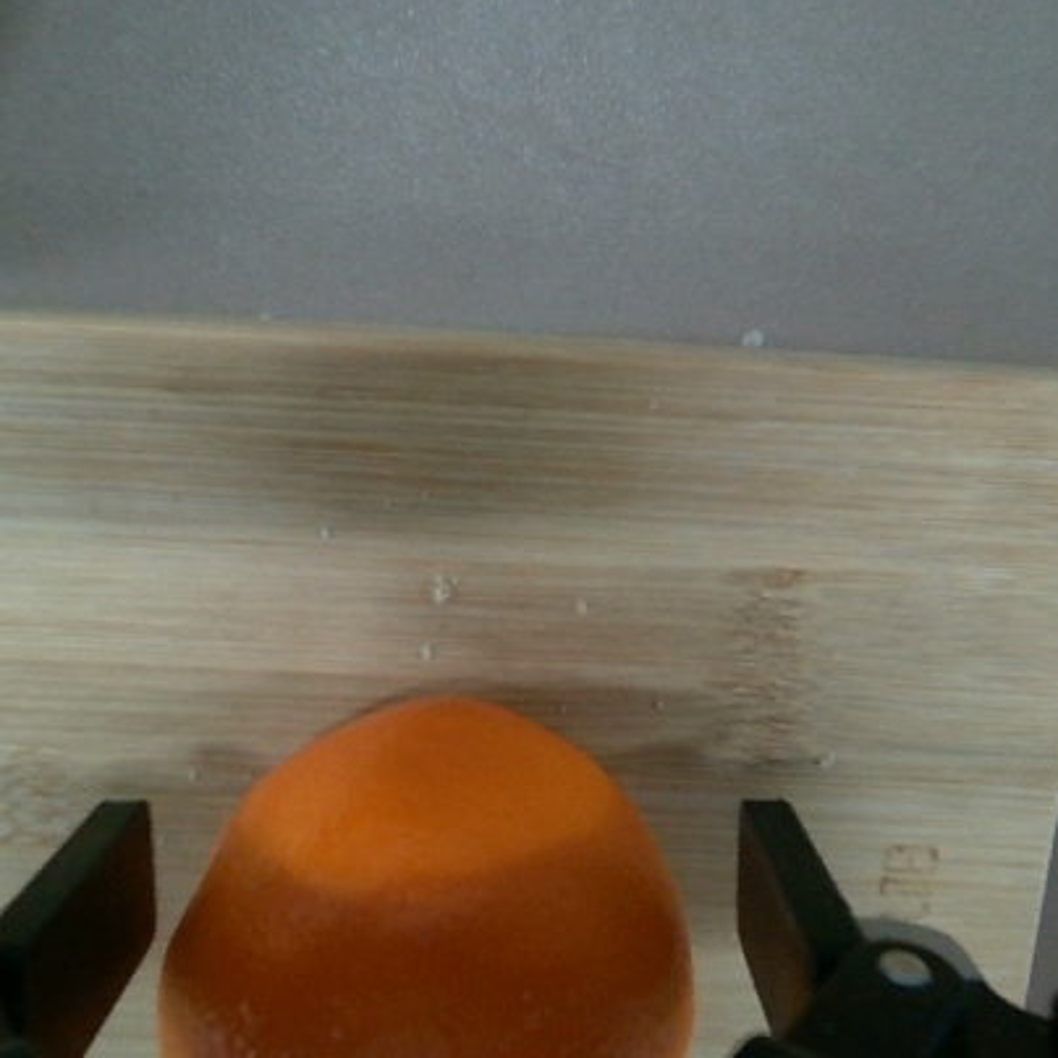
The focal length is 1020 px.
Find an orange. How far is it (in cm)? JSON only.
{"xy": [425, 889], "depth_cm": 12.6}
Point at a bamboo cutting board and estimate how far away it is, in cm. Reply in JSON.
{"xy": [451, 483], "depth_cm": 16.5}
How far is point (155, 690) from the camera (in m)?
0.169
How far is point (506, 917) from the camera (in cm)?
12.5
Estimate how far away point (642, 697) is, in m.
0.172
